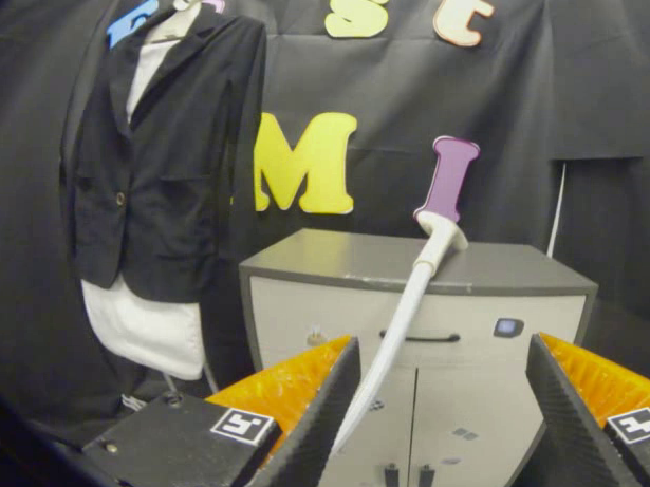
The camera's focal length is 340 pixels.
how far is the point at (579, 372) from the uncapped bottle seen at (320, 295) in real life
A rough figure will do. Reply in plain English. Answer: This photo doesn't show any uncapped bottle.
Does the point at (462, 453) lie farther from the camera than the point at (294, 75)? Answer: no
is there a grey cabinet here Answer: yes
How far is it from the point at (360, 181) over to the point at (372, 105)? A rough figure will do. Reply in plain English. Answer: Between the point at (360, 181) and the point at (372, 105), the distance is 10 inches.
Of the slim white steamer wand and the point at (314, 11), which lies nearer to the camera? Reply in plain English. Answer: Of the point at (314, 11) and the slim white steamer wand, the one nearer the lens is the slim white steamer wand.
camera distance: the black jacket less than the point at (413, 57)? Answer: yes
